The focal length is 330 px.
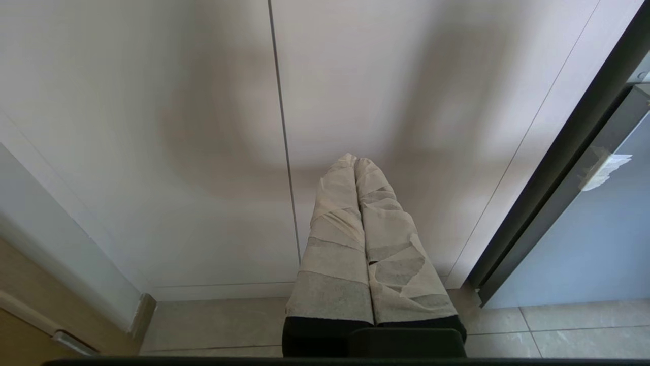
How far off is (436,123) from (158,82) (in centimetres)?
45.0

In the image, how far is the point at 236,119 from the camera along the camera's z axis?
53.3 cm

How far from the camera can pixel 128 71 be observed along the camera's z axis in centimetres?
45.8

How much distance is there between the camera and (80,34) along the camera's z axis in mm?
417

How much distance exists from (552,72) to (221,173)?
0.586 m

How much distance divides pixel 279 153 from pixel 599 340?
1.072m

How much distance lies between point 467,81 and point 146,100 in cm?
49.6

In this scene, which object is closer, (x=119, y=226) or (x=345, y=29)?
(x=345, y=29)

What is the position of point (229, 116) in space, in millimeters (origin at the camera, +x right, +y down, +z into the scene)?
(-151, -114, 528)

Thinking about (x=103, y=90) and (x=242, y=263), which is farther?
(x=242, y=263)

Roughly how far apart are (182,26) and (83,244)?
0.531 metres

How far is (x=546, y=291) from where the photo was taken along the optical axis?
0.943 meters

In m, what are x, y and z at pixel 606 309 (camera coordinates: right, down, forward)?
(0.866, 0.375, 0.995)

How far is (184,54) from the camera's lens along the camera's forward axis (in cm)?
44.8

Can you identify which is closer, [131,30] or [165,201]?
[131,30]

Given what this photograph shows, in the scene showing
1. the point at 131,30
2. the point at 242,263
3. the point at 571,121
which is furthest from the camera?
the point at 242,263

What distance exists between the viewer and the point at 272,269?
0.901m

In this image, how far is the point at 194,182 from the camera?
628 mm

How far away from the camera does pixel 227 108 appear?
0.517m

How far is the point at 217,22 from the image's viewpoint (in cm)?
42.2

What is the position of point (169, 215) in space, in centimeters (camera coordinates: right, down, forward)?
(-32.4, 6.0, 69.0)

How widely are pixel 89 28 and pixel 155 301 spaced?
2.750 feet

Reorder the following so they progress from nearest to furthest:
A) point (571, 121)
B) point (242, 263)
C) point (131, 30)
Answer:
point (131, 30) < point (571, 121) < point (242, 263)
